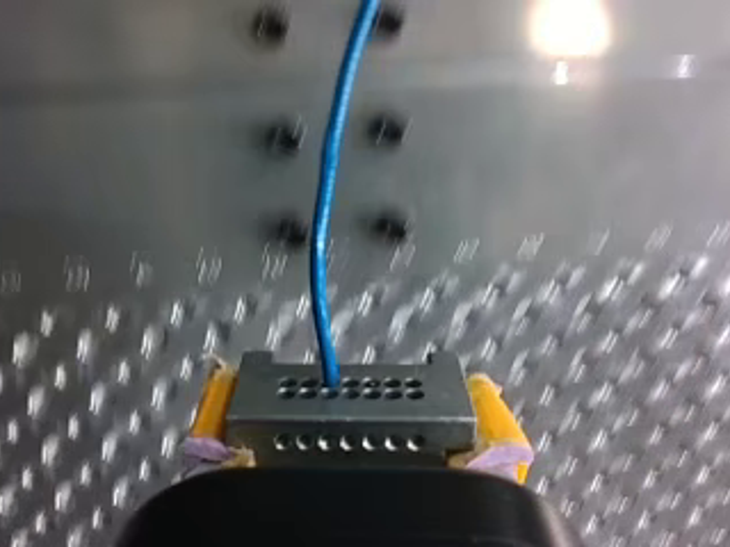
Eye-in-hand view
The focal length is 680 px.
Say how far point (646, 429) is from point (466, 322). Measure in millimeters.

80 mm

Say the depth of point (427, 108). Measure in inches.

7.8 in

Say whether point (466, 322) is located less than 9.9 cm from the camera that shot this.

no

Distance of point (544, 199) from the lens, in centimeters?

21.0 cm

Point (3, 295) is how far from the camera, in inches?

8.1 in

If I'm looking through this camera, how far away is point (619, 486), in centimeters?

25.4 cm

